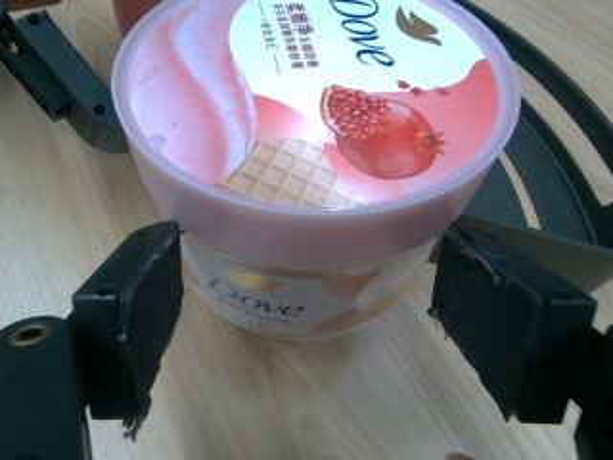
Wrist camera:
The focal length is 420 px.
Using depth, how far is pixel (303,298) from pixel (332,380)? [cm]
9.4cm
quick q: pixel (332,380) under 40cm from the cam? Write 1 for yes and 0 for no.
1
For this image, is the camera closer to pixel (579,68) or not, when compared with pixel (303,298)? Write 1 for yes and 0 for no.
0
